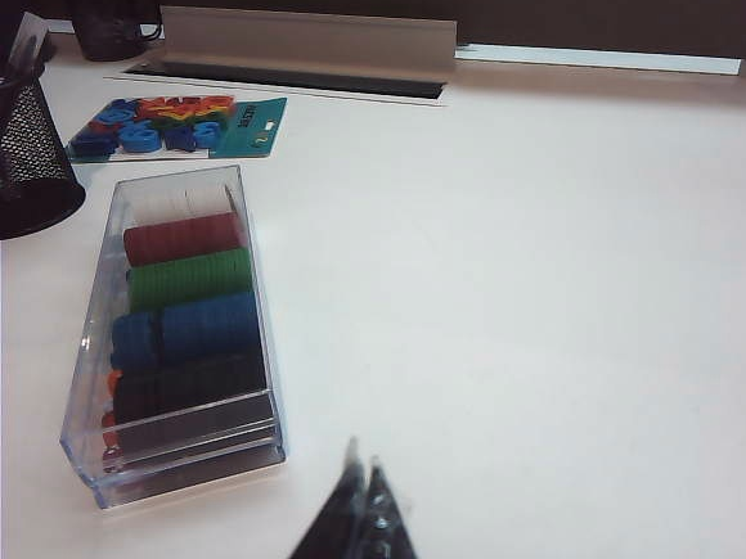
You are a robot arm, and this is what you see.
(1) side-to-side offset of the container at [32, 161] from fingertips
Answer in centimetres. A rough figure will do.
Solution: Left 25 cm
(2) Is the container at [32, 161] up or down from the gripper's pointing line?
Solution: Down
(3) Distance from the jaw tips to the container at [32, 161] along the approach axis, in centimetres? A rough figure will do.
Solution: 30 cm
